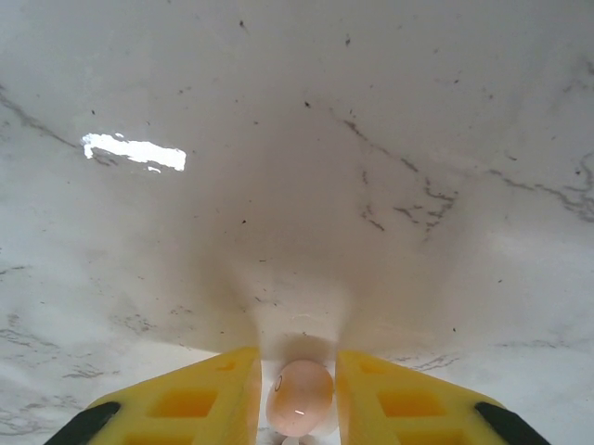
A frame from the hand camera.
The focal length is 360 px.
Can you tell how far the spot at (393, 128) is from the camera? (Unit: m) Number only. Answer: 0.060
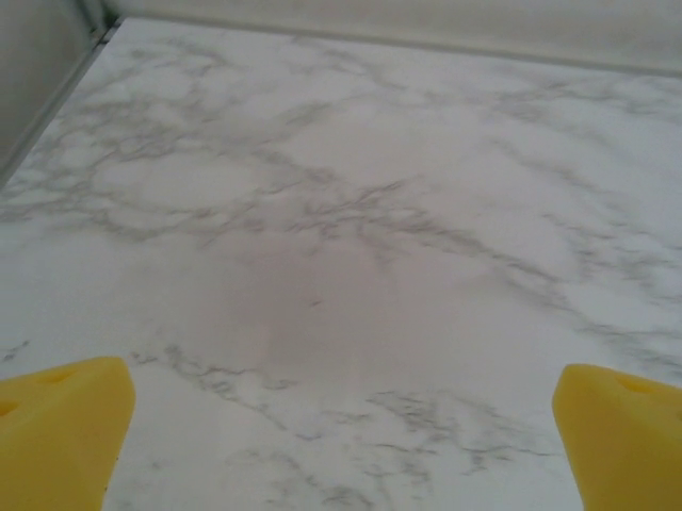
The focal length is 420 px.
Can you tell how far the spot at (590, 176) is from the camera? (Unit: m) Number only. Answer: 0.327
